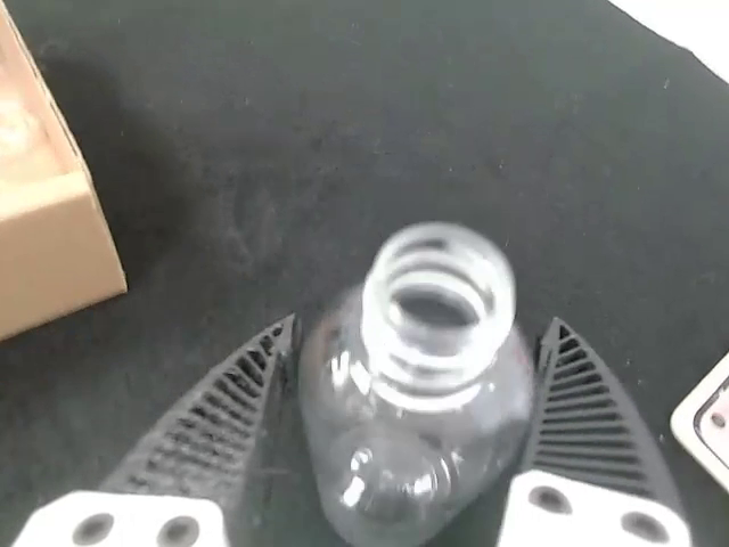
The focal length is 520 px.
depth at the surface at (x=65, y=261) ... 16.1 cm
est. distance the surface at (x=65, y=261) to the surface at (x=68, y=124) ... 9.8 cm
distance camera to the surface at (x=232, y=269) ... 19.7 cm
